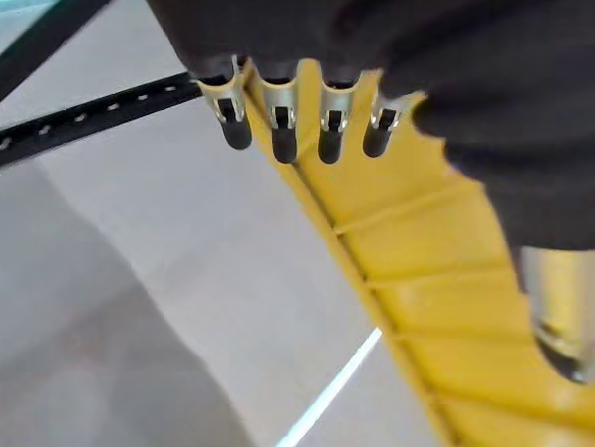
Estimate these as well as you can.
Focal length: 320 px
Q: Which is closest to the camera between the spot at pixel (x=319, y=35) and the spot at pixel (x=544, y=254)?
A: the spot at pixel (x=319, y=35)
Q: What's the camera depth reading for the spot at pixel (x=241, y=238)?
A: roughly 0.801 m
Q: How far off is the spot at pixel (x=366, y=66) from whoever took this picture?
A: roughly 0.067 m
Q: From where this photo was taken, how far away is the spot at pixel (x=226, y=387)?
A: roughly 0.680 m
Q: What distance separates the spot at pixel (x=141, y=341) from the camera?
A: roughly 0.628 m
